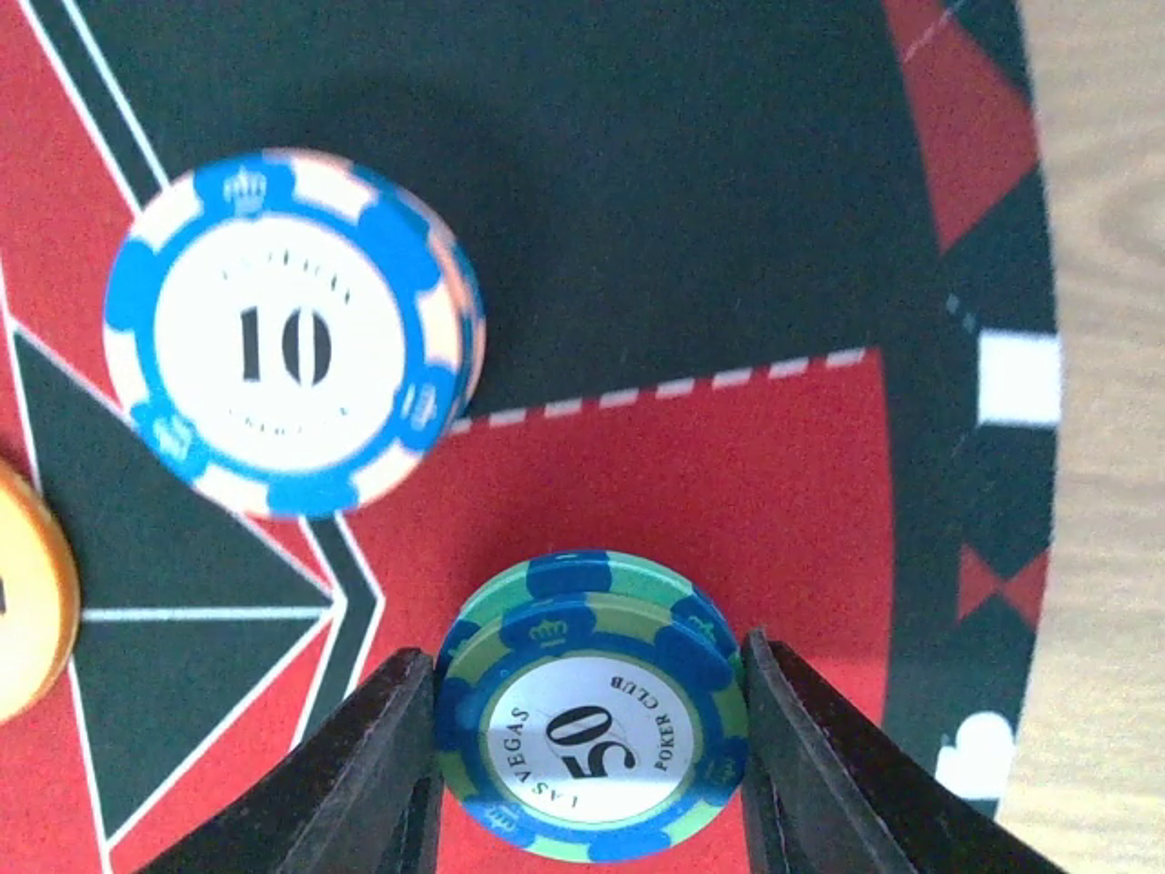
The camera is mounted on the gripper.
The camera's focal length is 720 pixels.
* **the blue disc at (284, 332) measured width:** 4.0 centimeters
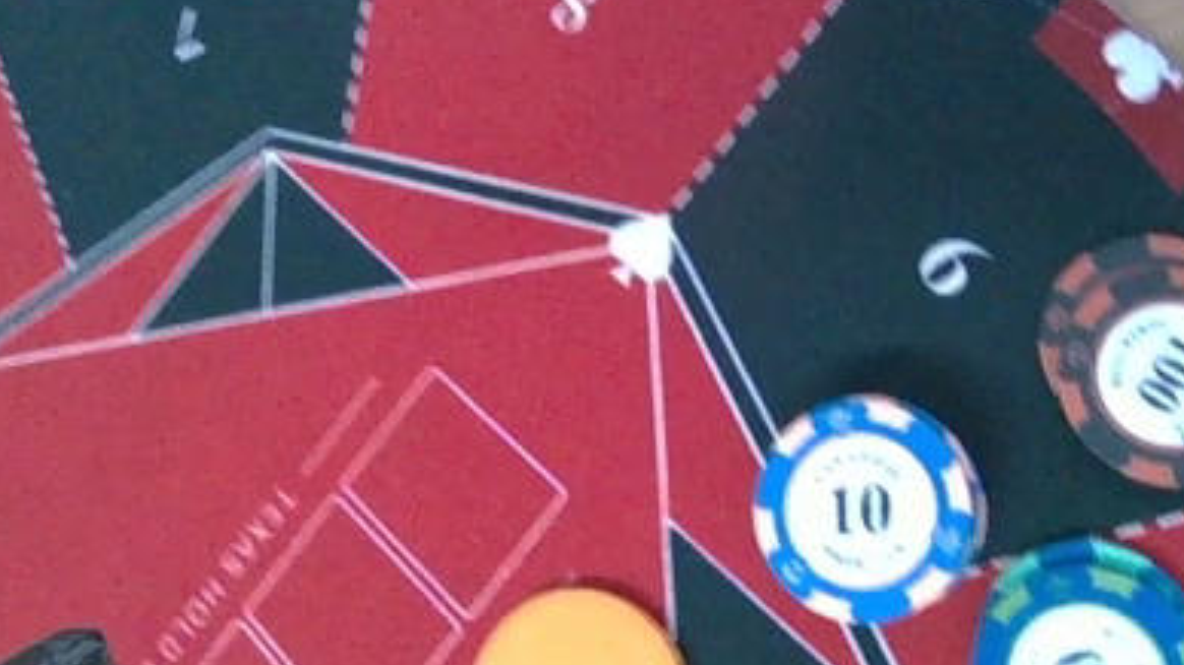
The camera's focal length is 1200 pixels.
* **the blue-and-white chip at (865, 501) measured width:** 4.0 centimeters
